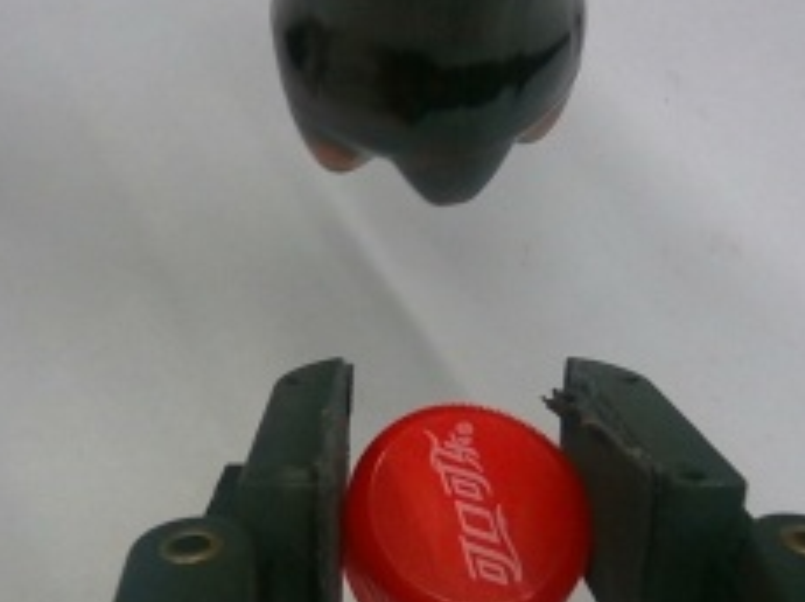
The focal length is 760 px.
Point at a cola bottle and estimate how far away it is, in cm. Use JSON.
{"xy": [428, 43], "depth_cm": 12.3}
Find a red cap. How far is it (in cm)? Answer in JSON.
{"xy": [467, 509], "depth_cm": 8.6}
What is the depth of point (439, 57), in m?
0.124
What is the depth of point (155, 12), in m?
0.298
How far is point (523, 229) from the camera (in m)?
0.248
